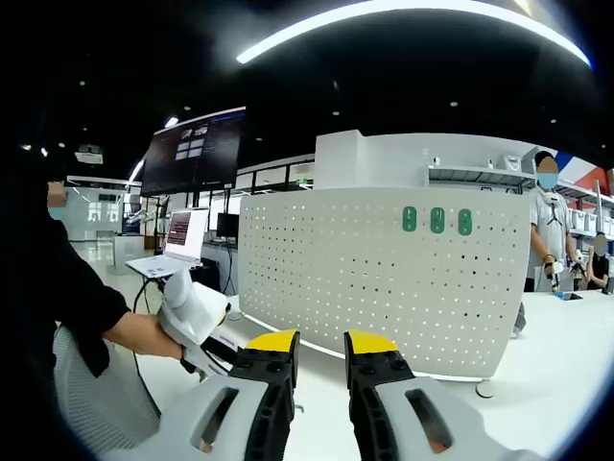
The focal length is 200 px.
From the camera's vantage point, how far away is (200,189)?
0.705 m

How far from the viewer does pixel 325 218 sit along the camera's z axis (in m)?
0.424

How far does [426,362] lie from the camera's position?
0.302 meters

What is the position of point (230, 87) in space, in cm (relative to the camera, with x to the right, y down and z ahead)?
(-115.1, -197.6, 201.7)

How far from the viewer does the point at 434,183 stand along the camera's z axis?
2267 millimetres

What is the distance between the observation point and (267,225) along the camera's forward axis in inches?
20.41

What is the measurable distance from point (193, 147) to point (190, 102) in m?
2.529

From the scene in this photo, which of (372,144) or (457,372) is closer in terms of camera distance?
(457,372)

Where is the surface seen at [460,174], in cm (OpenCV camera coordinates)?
(168.6, -71.4, 186.7)

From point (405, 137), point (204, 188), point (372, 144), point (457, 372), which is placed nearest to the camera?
point (457, 372)

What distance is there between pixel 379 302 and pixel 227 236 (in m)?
2.768

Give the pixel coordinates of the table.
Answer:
(547, 355)

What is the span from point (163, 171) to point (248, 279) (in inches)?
26.93

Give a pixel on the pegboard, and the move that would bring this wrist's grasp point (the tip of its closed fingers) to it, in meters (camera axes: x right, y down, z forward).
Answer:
[384, 279], offset (0.114, 0.025, 0.229)

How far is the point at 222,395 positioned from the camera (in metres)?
0.044

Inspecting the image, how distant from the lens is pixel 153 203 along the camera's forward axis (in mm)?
3199

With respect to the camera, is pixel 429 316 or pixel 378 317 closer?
pixel 429 316

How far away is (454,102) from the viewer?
5.487 ft

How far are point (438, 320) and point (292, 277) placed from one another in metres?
0.334
